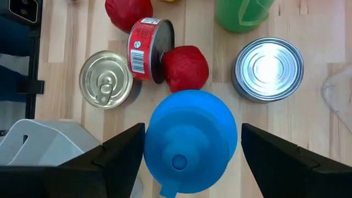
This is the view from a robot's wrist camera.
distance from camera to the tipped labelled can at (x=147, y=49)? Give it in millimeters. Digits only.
203
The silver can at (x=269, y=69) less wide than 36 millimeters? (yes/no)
No.
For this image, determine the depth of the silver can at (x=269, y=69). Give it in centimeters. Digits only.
22.5
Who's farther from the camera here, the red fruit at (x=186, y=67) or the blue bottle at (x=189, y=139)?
red fruit
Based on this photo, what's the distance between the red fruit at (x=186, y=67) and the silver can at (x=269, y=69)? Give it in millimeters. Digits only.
108
